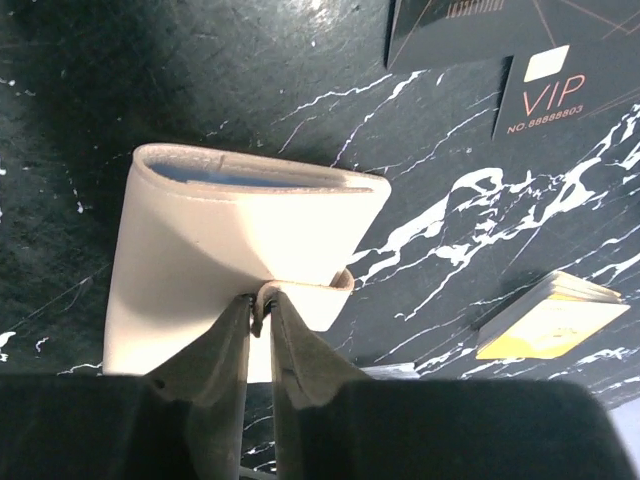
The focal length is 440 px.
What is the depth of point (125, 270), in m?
0.131
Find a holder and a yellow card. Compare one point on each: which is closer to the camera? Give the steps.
Holder: at (237, 240), depth ≈ 12.4 cm
Yellow card: at (552, 320), depth ≈ 24.0 cm
Compare the depths: 12.4 < 24.0
Closer to the camera: holder
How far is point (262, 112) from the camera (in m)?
0.113
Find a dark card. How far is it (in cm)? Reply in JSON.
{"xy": [576, 95], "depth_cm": 13.6}
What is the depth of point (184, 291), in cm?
13.5
